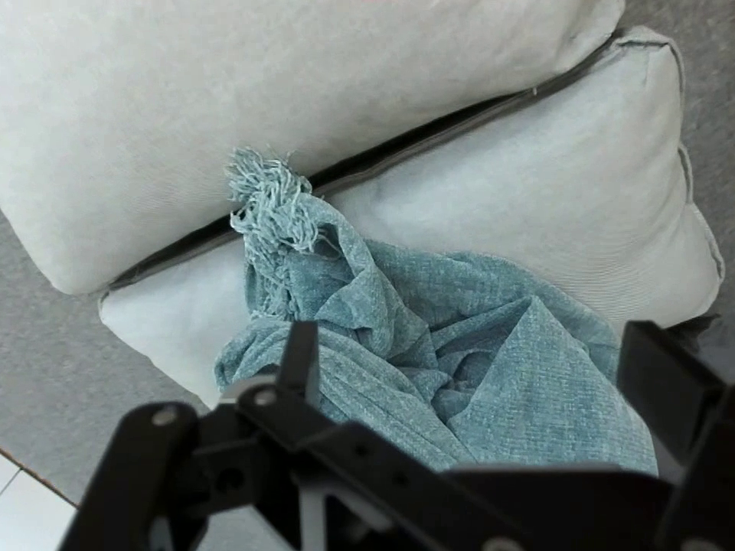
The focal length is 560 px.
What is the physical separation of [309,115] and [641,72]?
0.282 m

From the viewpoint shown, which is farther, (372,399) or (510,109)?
(510,109)

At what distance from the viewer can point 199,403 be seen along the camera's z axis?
101.9cm

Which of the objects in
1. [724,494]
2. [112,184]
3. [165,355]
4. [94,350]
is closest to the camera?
[724,494]

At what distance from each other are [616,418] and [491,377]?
0.121 meters

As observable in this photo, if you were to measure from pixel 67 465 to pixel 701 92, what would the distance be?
1.366 metres

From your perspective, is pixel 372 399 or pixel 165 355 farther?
pixel 165 355

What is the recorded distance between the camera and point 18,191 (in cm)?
61.3

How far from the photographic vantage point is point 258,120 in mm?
504

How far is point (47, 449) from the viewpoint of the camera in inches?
48.04

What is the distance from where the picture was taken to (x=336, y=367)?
435 mm

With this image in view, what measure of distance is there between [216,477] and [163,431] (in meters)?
0.017

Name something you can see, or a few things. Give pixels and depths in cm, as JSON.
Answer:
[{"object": "blanket", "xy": [544, 390], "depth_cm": 49.5}]

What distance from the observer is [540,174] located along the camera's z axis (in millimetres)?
506

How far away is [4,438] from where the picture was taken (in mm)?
1221

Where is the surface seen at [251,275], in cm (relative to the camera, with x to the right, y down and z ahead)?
(-12.9, 0.0, 62.3)

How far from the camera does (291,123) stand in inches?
19.73

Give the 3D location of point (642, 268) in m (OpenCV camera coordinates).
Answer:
(0.279, -0.007, 0.572)
